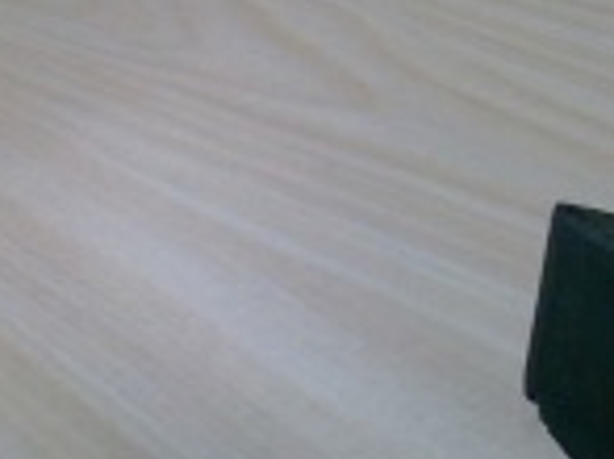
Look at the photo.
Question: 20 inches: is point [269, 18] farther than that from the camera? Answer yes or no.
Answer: no

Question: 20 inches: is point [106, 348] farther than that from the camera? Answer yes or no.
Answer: no

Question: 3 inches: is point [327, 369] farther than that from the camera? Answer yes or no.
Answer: yes

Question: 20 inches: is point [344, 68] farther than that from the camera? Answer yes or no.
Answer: no

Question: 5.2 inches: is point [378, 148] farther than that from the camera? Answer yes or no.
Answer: yes

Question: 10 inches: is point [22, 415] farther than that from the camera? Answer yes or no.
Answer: no

